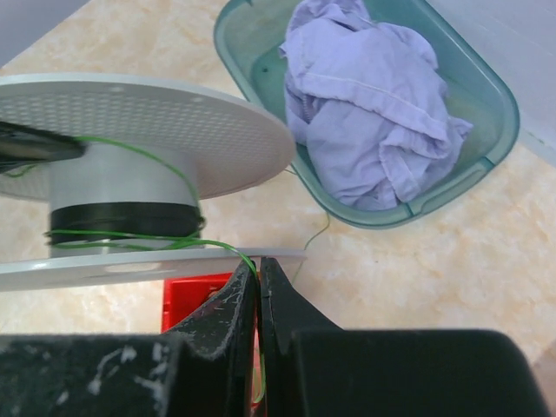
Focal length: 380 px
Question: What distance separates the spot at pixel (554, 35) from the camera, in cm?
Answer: 40.6 cm.

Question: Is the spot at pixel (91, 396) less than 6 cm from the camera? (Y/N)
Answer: Y.

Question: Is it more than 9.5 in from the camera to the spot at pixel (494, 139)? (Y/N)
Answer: Y.

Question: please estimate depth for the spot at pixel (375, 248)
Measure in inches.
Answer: 18.0 in.

